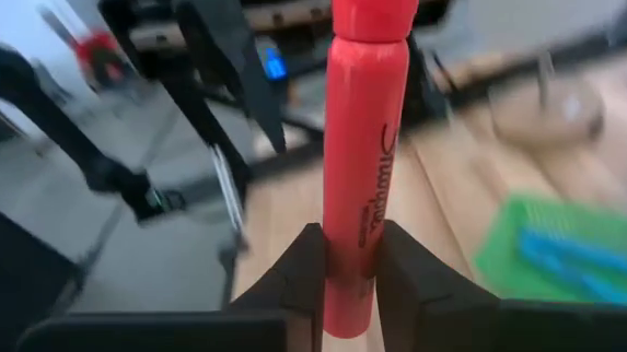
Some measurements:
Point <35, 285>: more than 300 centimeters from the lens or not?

No.

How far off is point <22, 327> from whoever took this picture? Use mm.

Roughly 1825 millimeters.

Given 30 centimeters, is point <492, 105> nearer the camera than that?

No.

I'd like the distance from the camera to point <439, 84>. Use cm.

Roughly 69.4 centimeters.

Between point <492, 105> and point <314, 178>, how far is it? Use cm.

Roughly 33.7 centimeters.

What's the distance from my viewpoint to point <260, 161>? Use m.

Roughly 0.763 meters.

